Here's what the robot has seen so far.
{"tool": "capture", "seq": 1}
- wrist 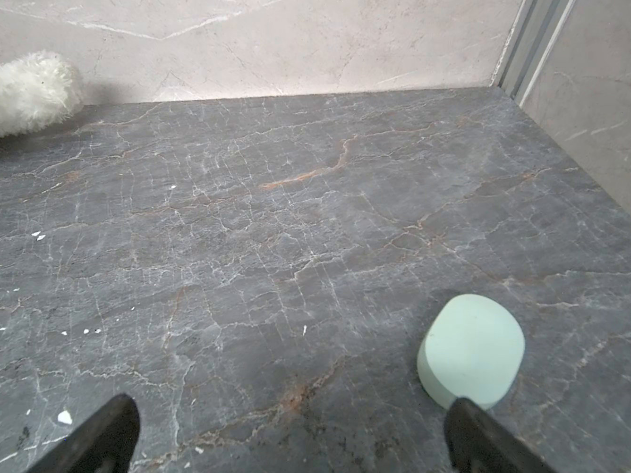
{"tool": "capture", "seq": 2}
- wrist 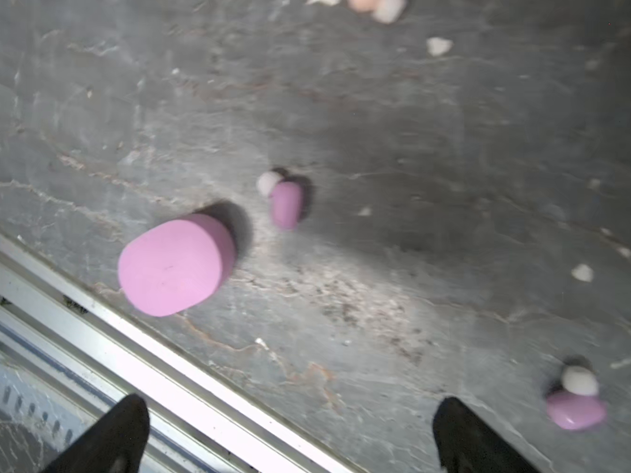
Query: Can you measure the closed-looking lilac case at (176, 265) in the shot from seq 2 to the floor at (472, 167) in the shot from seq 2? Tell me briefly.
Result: The distance is about 14.2 centimetres.
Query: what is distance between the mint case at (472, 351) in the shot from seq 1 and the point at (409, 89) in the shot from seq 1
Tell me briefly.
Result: Just about 33.3 centimetres.
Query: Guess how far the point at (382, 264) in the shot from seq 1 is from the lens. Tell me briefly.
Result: It's 23.2 centimetres away.
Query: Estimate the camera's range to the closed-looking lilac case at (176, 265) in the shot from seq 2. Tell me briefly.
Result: The closed-looking lilac case at (176, 265) in the shot from seq 2 sits about 14.6 centimetres away.
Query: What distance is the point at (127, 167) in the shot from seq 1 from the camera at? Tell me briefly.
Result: Close to 29.6 centimetres.
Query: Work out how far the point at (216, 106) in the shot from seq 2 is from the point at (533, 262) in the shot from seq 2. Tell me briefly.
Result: 16.5 centimetres
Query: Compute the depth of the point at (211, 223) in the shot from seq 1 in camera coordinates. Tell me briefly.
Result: The depth is 25.3 centimetres.
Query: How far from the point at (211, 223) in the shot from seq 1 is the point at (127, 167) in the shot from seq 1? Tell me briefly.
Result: Best guess: 12.0 centimetres.
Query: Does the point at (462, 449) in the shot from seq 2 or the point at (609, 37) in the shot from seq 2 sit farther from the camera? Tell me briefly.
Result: It's the point at (609, 37) in the shot from seq 2.
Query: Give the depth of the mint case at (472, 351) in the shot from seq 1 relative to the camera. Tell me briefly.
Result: It's roughly 16.7 centimetres from the lens.
